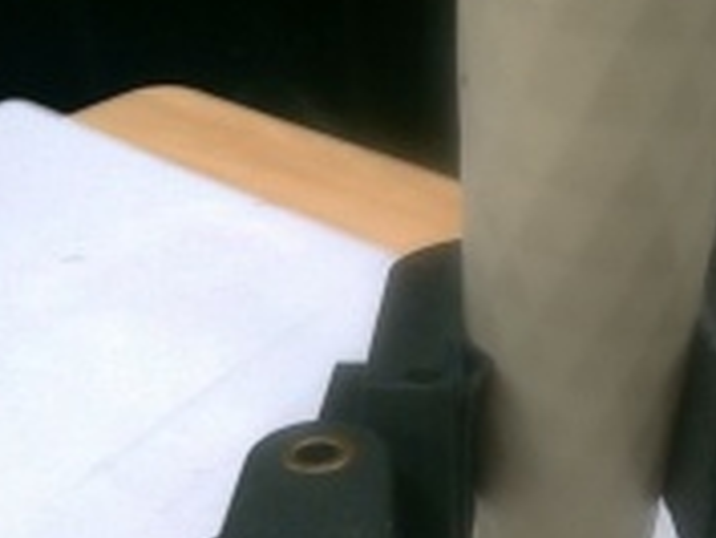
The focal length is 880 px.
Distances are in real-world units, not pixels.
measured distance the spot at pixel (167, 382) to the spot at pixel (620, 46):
27.9 centimetres
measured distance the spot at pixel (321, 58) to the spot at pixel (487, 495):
145.6 centimetres
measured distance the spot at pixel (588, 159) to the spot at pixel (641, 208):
0.6 centimetres
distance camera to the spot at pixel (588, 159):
6.8 centimetres
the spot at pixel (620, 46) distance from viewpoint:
6.3 centimetres
